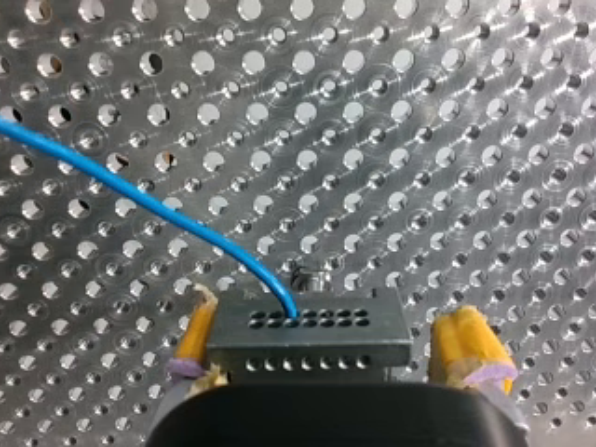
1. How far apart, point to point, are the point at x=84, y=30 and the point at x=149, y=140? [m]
0.047 m
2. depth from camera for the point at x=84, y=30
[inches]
8.8 in
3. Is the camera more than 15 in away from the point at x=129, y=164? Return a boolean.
False
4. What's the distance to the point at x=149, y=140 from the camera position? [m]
0.237 m
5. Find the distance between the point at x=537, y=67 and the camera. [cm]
22.3 cm
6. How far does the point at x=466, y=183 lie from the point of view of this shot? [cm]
24.2 cm
